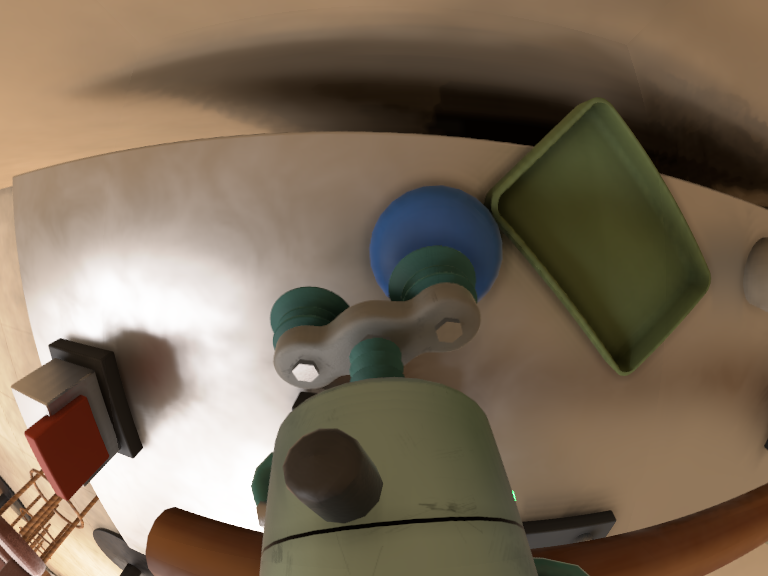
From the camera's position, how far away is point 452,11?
0.528 feet

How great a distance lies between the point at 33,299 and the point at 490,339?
1.288 ft

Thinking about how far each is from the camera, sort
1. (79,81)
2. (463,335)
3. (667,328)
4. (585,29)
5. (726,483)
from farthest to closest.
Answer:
1. (726,483)
2. (79,81)
3. (667,328)
4. (585,29)
5. (463,335)

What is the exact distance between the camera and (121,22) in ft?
0.436

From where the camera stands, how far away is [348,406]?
62 mm

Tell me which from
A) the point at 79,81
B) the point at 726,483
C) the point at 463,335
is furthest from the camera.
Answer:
the point at 726,483

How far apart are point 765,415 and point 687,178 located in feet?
1.947

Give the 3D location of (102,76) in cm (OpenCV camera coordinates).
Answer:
(-24.8, -18.7, 20.9)

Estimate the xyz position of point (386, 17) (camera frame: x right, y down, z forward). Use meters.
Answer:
(0.002, -0.165, 0.176)

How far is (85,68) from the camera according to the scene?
18.0cm

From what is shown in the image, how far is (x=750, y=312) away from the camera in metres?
0.181

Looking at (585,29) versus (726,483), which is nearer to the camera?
(585,29)

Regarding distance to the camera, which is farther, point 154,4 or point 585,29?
point 585,29

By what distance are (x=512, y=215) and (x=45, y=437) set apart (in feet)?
1.056

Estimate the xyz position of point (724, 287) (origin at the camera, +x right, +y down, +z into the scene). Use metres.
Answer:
(0.249, 0.000, 0.179)

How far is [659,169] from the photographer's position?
1.863 ft

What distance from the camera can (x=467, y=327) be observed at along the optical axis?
111 millimetres

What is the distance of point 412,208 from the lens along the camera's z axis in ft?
0.507

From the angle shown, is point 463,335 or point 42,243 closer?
point 463,335

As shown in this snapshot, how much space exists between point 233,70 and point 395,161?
21.2 cm

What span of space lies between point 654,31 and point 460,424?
0.223m

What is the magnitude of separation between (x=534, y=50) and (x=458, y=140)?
114 mm

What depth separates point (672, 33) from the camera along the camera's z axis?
4.53 inches
